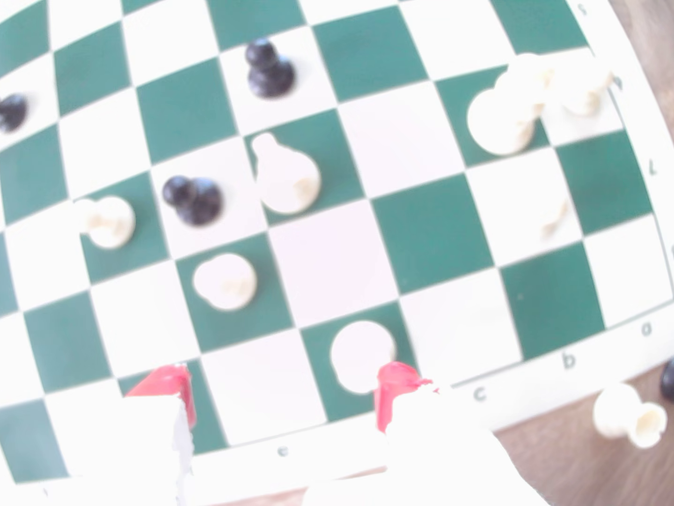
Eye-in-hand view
- Depth to the spot at pixel 48,235, please. Report lengths in centimeters. Reply in plain English.
- Close to 20.9 centimeters.
- How far away from the viewer does the spot at pixel 633,186 sit in centimeters? Reply in plain English.
- Close to 20.0 centimeters.
- If you stretched a string from the spot at pixel 633,186 straight to the spot at pixel 562,407, how long would it be in centimeters? Reply in plain English.
- I'd say 9.1 centimeters.
